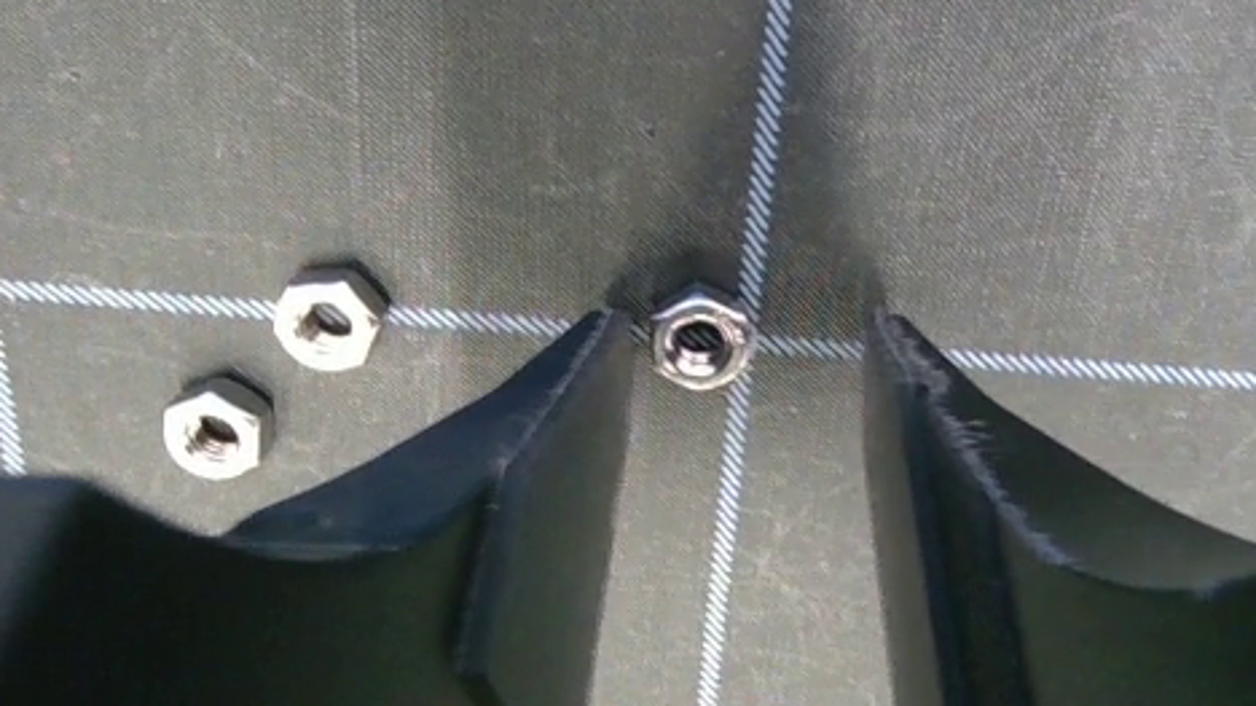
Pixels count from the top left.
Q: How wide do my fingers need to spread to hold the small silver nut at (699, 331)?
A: 1.4cm
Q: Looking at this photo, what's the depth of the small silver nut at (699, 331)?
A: 15.2cm
